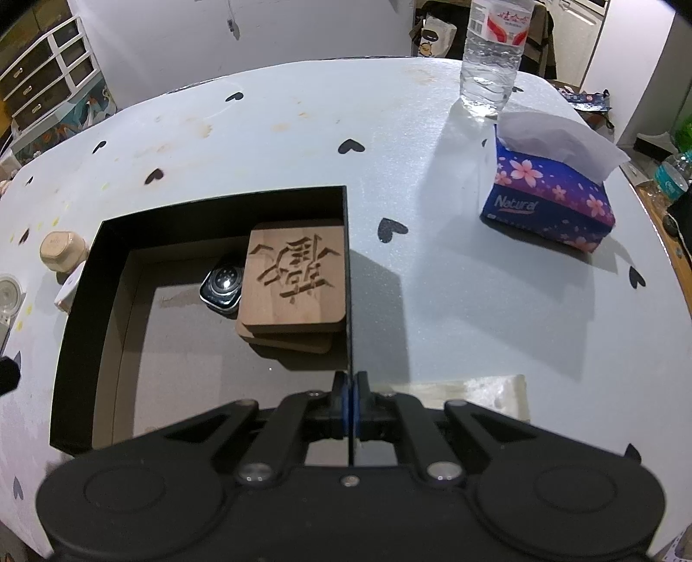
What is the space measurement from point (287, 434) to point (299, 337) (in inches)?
5.00

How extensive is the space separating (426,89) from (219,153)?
0.920 ft

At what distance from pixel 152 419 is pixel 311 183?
243 millimetres

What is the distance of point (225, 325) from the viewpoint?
0.735 ft

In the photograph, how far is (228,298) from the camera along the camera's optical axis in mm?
222

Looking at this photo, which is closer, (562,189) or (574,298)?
(562,189)

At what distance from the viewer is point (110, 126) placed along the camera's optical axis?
394 mm

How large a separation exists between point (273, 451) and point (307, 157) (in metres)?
0.30

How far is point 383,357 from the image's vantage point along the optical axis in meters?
0.21

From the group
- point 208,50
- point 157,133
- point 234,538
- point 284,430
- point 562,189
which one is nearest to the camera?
point 234,538

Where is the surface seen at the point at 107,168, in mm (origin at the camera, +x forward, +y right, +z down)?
(335, -355, -190)

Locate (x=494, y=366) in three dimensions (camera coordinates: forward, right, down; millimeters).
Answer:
(206, 99, 46)

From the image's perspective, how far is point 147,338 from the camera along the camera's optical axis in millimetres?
222

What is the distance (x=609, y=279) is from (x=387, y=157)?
0.25m

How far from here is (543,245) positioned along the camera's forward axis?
247mm

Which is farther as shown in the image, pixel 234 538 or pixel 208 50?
pixel 208 50

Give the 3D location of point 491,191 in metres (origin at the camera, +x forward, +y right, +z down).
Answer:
(0.223, 0.107, -0.084)

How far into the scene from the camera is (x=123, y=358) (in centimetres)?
21.4

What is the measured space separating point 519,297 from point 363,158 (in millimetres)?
195

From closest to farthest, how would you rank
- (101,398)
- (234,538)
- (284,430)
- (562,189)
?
(234,538), (284,430), (101,398), (562,189)

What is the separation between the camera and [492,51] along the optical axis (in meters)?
0.25

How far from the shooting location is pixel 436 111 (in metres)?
0.33

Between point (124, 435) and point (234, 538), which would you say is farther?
point (124, 435)
